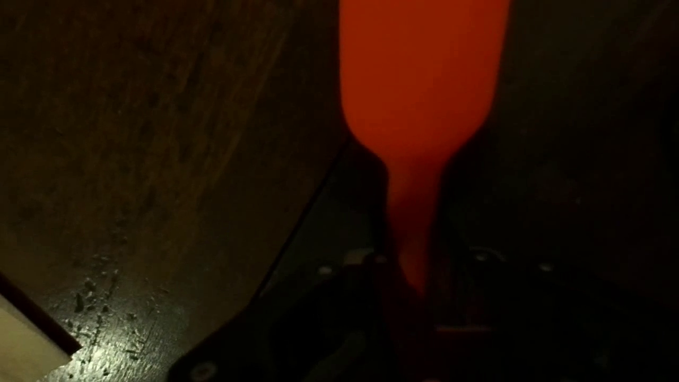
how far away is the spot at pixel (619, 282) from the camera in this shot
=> Its depth is about 18.3 centimeters.
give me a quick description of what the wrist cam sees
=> A bright orange-red spatula-like object points down toward a dark gripper, above a worn brown surface with a shiny patch at lower left.
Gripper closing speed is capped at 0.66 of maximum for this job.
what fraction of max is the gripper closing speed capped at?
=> It's capped at 0.66 of maximum.
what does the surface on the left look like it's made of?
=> dark, worn wood
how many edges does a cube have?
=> A cube has 12 edges.
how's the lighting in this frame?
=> very dim, mostly dark
